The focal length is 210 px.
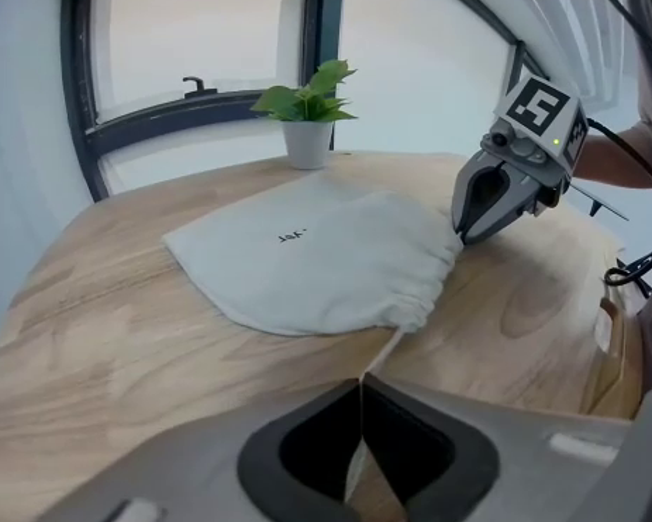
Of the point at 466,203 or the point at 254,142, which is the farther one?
the point at 254,142

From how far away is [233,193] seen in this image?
1.115 feet

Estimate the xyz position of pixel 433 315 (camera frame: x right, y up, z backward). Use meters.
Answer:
(0.079, -0.041, -0.142)

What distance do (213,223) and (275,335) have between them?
0.587 feet

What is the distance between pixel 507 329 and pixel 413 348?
3.39 inches

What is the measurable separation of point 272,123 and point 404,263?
86.7cm

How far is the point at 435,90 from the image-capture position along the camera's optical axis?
918 millimetres

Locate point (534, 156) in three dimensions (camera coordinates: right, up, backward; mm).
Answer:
(206, 112, -144)

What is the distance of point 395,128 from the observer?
96.6 centimetres

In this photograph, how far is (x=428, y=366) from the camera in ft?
0.366

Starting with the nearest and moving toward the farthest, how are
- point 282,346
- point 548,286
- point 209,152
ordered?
point 282,346, point 548,286, point 209,152

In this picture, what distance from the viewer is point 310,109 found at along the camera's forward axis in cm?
36.7

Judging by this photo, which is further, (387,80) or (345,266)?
(387,80)

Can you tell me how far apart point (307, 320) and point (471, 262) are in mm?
179

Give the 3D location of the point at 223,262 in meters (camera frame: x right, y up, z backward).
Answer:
(-0.095, -0.001, -0.190)

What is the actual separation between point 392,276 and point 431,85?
4.340 feet

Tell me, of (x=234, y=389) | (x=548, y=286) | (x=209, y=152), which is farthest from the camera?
(x=209, y=152)

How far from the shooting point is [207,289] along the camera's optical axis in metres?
0.167

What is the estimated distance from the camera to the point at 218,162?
2.544 feet

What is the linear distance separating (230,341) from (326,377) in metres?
0.068

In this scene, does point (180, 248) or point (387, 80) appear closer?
point (180, 248)

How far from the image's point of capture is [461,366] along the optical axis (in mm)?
108

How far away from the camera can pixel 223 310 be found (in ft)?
0.494
